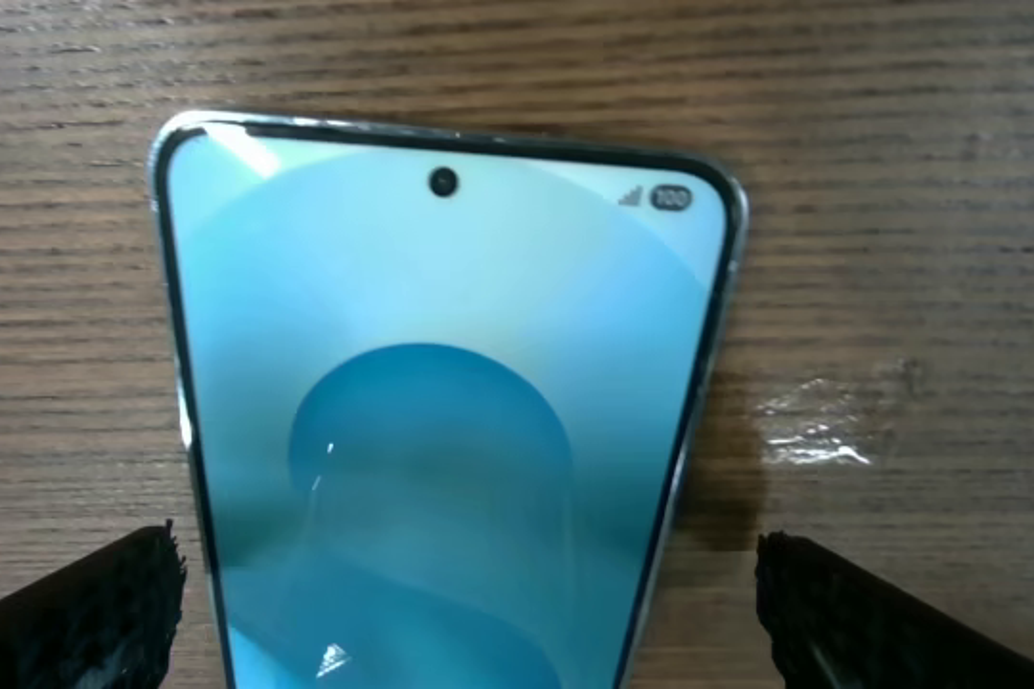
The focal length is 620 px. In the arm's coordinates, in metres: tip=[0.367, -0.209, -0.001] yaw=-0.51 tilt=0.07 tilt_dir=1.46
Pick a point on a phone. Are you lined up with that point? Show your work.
Phone: at (449, 289)
Going straight down, the gripper lands at: (476, 558)
Error right in the image ≈ -0.003 m
Error up in the image ≈ 0.044 m
Image right, in the arm's axes = (cos(yaw), sin(yaw)) = (cos(-0.51), sin(-0.51)) = (0.873, -0.488)
Image up, in the arm's axes = (-sin(yaw), cos(yaw)) = (0.488, 0.873)
Move = error right × image right + error up × image up = -0.003 × (0.873, -0.488) + 0.044 × (0.488, 0.873) = (0.019, 0.040) m
Target = tip + move = (0.367, -0.209) + (0.019, 0.040) = (0.386, -0.169) m
Distance to move = √(0.019² + 0.040²) = 0.044 m
Lined up (within 0.02 m)? 0.044 ≥ 0.02, so no
